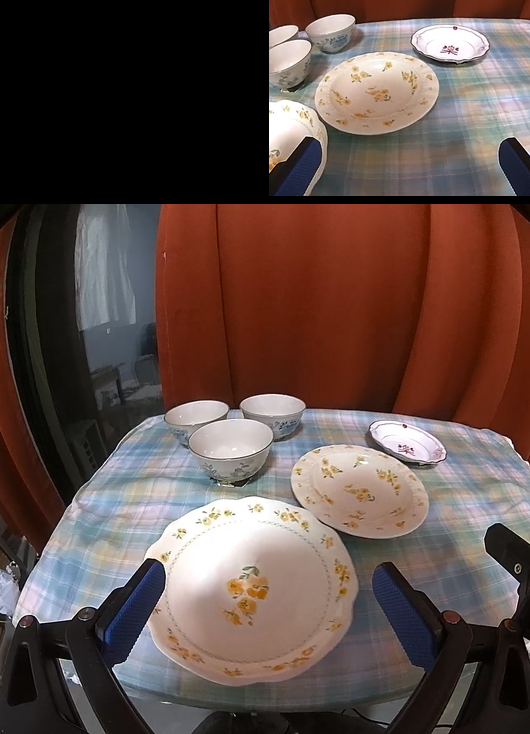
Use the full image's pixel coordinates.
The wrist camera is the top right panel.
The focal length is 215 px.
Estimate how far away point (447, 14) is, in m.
0.63
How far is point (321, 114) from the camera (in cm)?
29.4
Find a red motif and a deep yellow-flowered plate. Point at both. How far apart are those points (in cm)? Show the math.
Red motif: at (450, 48), depth ≈ 48.4 cm
Deep yellow-flowered plate: at (377, 92), depth ≈ 36.9 cm
Difference across the image ≈ 17.7 cm
Depth difference = 48.4 - 36.9 = 11.5 cm
Distance = sqrt(difference across the image^2 + depth difference^2) = sqrt(17.7^2 + 11.5^2) = 21.1 cm
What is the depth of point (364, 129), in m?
0.27
